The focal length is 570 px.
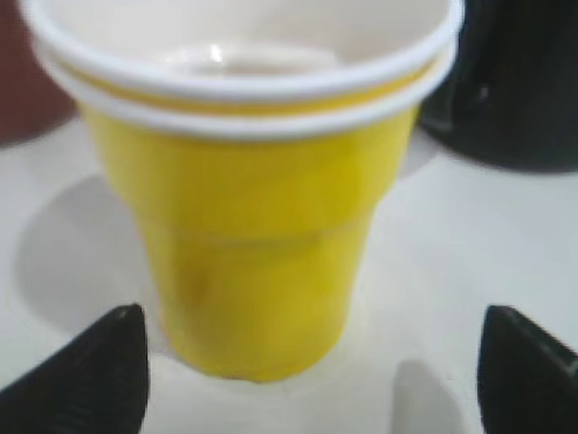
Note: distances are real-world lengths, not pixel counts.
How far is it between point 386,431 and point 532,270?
0.225 feet

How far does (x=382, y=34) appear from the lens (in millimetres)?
120

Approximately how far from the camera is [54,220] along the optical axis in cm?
17.7

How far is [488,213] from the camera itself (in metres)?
0.184

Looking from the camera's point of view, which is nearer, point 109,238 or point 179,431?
point 179,431

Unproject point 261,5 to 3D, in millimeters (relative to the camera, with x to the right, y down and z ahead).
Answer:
(-6, -49, 132)

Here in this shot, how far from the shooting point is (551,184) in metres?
0.196

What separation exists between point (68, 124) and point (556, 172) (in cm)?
17.7

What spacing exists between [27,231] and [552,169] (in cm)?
17.0

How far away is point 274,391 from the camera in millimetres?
136

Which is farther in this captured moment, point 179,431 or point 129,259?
point 129,259

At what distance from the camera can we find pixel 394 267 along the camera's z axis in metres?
0.166

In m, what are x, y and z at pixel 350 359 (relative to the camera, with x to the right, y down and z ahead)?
(0.015, 0.035, 0.142)

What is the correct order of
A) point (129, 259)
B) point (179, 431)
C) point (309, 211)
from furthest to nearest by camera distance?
1. point (129, 259)
2. point (179, 431)
3. point (309, 211)

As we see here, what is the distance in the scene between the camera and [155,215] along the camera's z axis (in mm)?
103

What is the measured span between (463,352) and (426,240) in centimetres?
4.0

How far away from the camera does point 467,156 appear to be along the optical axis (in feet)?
0.674

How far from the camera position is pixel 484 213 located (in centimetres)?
18.4

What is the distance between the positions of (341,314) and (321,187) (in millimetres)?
52

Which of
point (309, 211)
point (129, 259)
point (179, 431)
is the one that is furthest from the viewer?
point (129, 259)

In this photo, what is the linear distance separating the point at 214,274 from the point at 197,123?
0.037 metres

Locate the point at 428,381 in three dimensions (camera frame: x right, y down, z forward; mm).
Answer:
(33, 39, 138)
